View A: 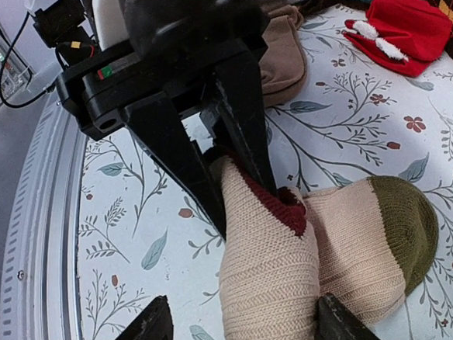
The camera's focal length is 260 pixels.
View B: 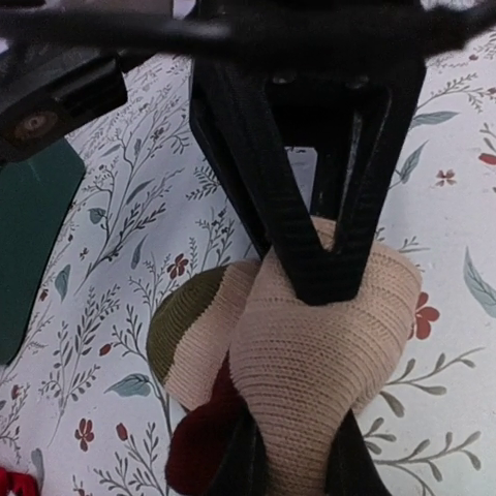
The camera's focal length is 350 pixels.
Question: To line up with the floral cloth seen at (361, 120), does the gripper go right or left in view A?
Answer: right

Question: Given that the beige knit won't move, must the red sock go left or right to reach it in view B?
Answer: right

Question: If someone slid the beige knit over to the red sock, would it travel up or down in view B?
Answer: down

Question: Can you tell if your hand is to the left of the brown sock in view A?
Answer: yes

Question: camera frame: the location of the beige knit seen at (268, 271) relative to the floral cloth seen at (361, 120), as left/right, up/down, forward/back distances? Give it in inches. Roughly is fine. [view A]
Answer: left 3, down 3 and back 3

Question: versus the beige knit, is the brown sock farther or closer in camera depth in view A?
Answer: farther

